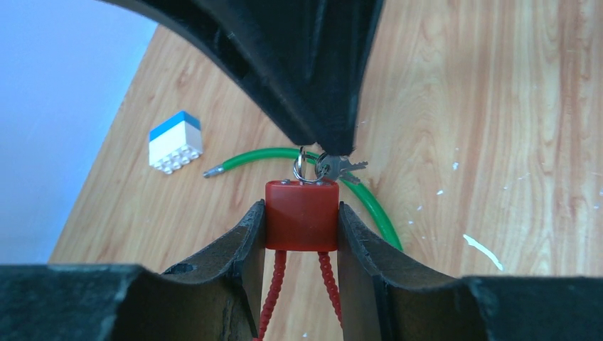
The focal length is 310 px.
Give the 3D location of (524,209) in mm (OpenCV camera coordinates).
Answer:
(161, 27, 226)

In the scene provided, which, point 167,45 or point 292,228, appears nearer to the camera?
point 292,228

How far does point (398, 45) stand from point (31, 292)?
1.168ft

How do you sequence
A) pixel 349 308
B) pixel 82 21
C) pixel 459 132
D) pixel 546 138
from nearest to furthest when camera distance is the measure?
1. pixel 349 308
2. pixel 546 138
3. pixel 459 132
4. pixel 82 21

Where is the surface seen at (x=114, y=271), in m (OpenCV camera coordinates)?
(-0.022, 0.011, 0.034)

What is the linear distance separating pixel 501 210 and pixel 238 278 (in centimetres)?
22.9

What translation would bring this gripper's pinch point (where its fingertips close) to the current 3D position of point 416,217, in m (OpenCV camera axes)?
(0.094, 0.019, 0.110)

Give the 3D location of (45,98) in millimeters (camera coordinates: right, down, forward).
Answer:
(-415, -119, 482)

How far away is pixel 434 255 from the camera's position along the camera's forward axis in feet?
0.795

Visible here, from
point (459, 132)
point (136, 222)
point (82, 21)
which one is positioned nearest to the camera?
point (459, 132)

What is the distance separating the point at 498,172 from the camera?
0.243 m

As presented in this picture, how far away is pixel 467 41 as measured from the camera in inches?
11.58

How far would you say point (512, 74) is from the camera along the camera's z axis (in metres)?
0.264

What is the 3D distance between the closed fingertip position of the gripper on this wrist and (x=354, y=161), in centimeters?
16.4

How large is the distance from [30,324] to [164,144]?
0.407 m

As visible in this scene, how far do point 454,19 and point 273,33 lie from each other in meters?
0.286

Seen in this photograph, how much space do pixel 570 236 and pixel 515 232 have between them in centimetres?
3.1

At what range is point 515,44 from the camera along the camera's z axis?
0.892 feet

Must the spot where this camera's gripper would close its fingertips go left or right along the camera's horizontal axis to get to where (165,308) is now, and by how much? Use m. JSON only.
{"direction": "left", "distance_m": 0.018}

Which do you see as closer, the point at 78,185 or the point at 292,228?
the point at 292,228

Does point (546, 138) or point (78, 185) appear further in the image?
point (78, 185)

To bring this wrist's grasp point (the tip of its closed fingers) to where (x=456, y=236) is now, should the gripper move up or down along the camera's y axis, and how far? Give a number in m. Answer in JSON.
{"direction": "down", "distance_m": 0.032}

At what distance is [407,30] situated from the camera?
0.331 m

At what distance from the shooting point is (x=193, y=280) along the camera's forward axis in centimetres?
5.8

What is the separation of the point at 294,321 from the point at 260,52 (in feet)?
0.799

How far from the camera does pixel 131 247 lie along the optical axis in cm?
40.9

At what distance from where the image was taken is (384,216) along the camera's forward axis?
0.863 feet
